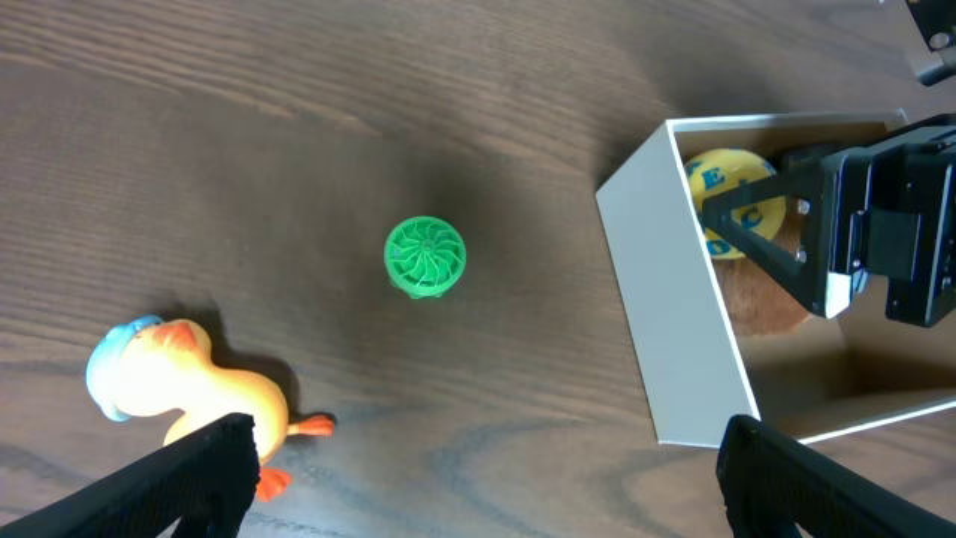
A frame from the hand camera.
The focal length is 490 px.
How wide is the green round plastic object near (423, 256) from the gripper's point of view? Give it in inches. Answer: ~2.0 in
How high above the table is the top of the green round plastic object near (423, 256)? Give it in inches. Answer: ~1.2 in
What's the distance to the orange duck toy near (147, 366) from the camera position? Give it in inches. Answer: ~9.5 in
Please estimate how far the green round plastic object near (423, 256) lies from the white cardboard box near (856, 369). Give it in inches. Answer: ~13.6 in
